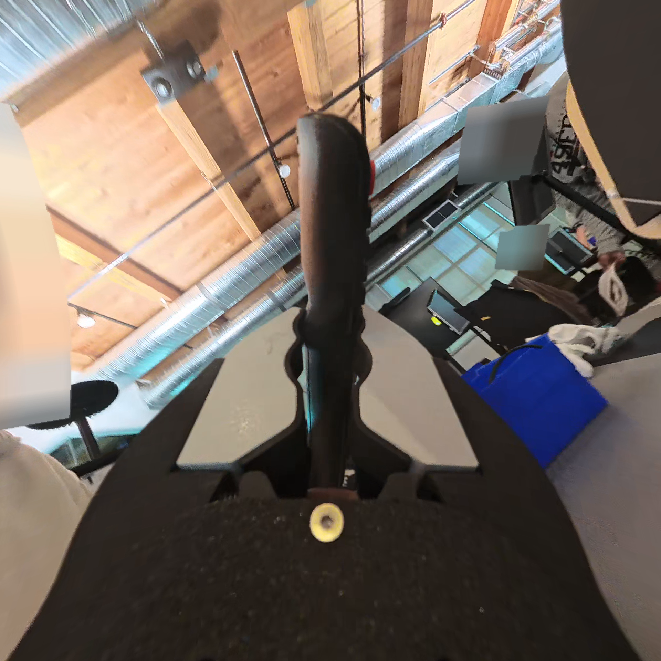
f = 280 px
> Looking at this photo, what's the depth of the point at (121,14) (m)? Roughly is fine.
About 1.1 m from the camera.
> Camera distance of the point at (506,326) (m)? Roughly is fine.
Close to 1.5 m.
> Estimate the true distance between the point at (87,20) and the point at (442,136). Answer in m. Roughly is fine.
Estimated: 3.5 m.
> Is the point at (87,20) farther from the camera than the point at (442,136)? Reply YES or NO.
NO
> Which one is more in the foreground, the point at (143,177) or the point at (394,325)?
The point at (394,325) is the nearer one.
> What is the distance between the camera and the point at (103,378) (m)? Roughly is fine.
2.9 m or so.
